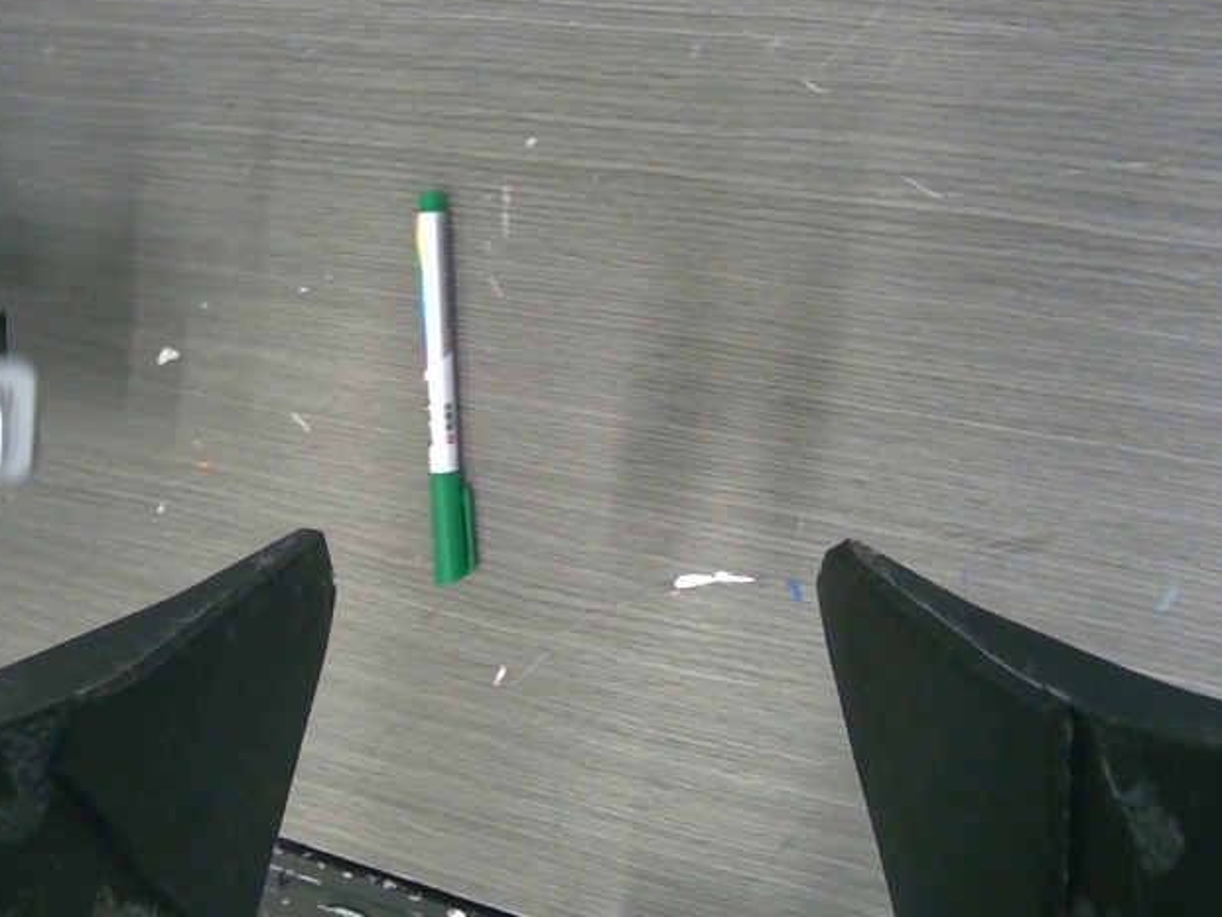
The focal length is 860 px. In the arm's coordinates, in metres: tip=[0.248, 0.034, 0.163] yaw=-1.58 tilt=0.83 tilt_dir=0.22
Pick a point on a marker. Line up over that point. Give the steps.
Marker: pixel (442, 385)
Where the gripper would land: (683, 477)
Offset right in the image ≈ -0.086 m
Offset up in the image ≈ 0.031 m
Image right, in the arm's axes = (cos(yaw), sin(yaw)) = (cos(-1.58), sin(-1.58)) = (-0.009, -1.000)
Image up, in the arm's axes = (-sin(yaw), cos(yaw)) = (1.000, -0.009)
Move = offset right × image right + offset up × image up = -0.086 × (-0.009, -1.000) + 0.031 × (1.000, -0.009) = (0.032, 0.086) m
New position = tip + move = (0.248, 0.034) + (0.032, 0.086) = (0.280, 0.120) m
Distance to move = √(0.032² + 0.086²) = 0.092 m
Lined up before the move (within 0.02 m)? 0.092 ≥ 0.02, so no
